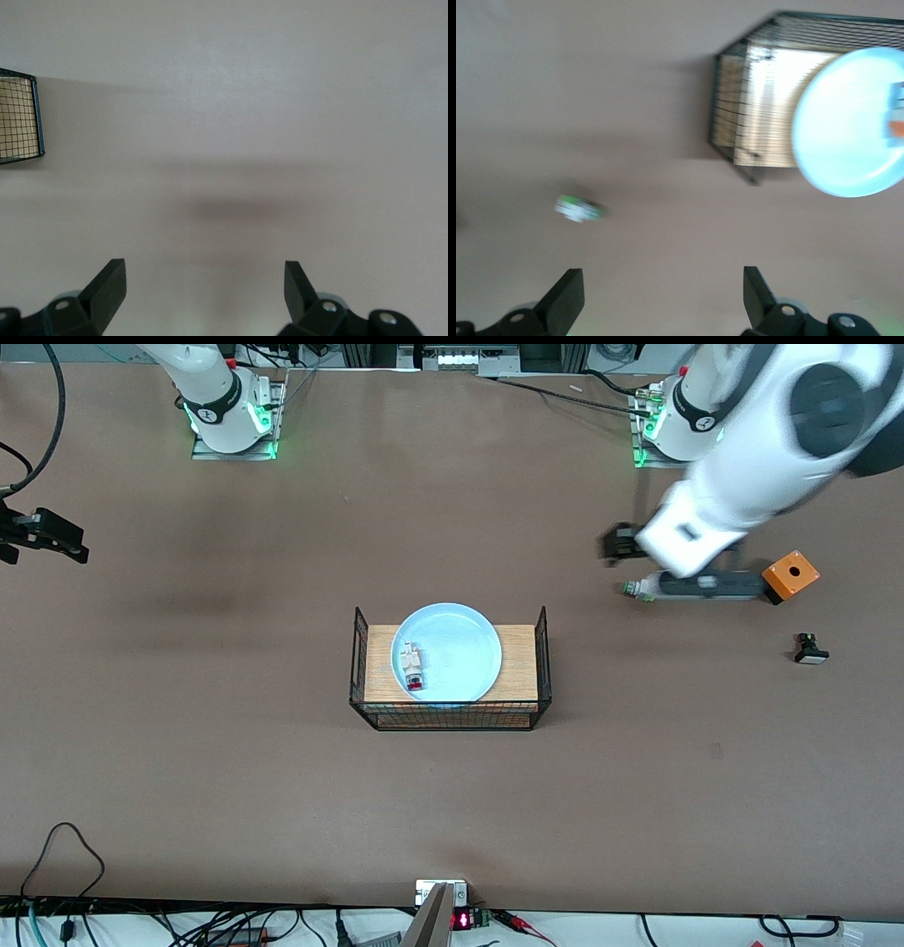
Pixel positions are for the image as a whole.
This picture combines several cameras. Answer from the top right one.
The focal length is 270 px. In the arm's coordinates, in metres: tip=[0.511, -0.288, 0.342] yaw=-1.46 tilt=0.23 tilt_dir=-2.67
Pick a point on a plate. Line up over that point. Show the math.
Plate: pixel (848, 126)
Spot straight below the gripper: (660, 148)
Gap right in the picture ≈ 0.245 m
Gap up in the picture ≈ 0.055 m
Picture right, in the arm's axes = (cos(yaw), sin(yaw)) = (cos(-1.46), sin(-1.46)) = (0.111, -0.994)
Picture up, in the arm's axes = (-sin(yaw), cos(yaw)) = (0.994, 0.111)
Move = gap right × picture right + gap up × picture up = 0.245 × (0.111, -0.994) + 0.055 × (0.994, 0.111) = (0.082, -0.237) m
Goal = tip + move = (0.511, -0.288) + (0.082, -0.237) = (0.593, -0.525) m
Length of the move = √(0.082² + (-0.237)²) = 0.251 m
Lined up already (within 0.02 m)? 0.251 ≥ 0.02, so no
